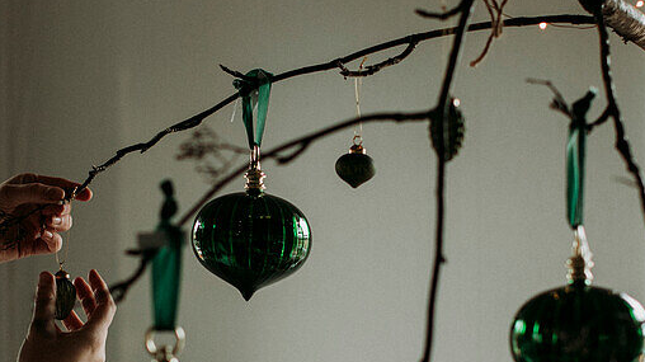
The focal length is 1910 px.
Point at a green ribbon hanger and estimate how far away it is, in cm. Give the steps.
Location: (165, 262)
Edge pixels: (164, 330), (166, 182)
Apparent span = √((166 - 164)² + (330 - 182)²) = 148 px
Real span ≈ 8.6 cm
Depth = focal length × real span / apparent span = 1910 × 8.6 / 148 = 111.0 cm
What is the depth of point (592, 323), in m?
1.243
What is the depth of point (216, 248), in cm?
145.0
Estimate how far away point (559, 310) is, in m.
1.253
